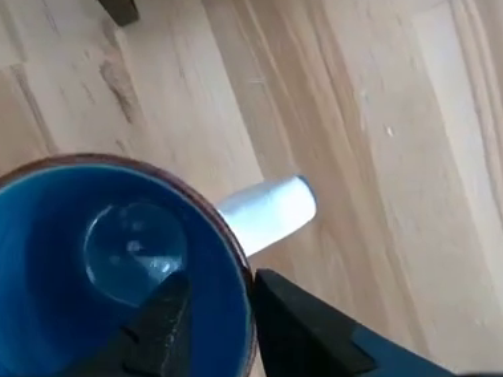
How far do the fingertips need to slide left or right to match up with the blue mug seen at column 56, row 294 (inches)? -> 2.2 inches left, more or less.
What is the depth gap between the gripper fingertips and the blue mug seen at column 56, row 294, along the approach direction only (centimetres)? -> Approx. 2.9 centimetres.
